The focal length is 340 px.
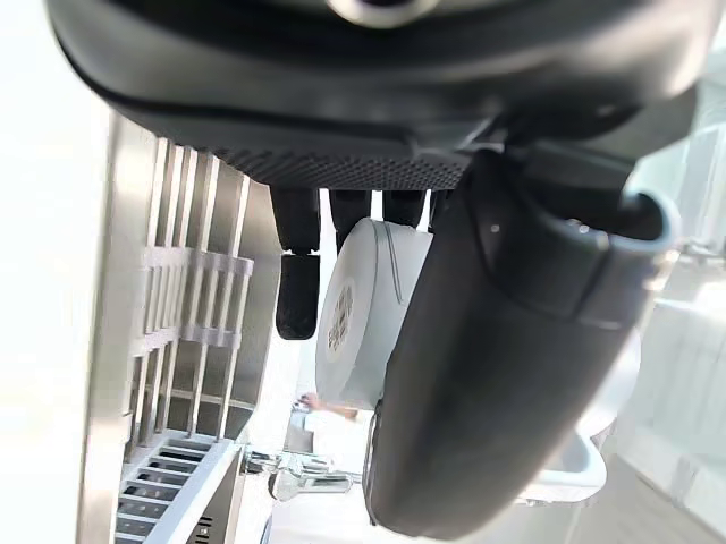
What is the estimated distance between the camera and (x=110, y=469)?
0.149 metres

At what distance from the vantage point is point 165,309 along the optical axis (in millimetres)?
326

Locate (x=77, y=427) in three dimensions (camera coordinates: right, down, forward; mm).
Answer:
(-112, 52, 125)

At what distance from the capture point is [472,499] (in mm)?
62

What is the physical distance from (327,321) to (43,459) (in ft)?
0.340

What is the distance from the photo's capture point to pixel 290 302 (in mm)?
145

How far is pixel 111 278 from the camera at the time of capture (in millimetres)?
129

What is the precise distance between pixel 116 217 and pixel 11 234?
41 millimetres

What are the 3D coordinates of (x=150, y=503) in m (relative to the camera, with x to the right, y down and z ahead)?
(-0.194, 0.182, 0.285)

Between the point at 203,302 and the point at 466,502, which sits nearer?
the point at 466,502

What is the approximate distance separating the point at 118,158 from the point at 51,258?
43mm

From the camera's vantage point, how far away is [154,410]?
357 millimetres

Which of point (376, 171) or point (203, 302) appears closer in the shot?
point (376, 171)

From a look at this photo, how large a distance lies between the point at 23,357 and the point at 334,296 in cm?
9.3

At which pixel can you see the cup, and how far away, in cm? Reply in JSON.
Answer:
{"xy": [391, 266], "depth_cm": 10.3}

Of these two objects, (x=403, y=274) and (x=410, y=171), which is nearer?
(x=410, y=171)

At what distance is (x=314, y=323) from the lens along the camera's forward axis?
0.147 meters

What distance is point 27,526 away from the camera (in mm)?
106
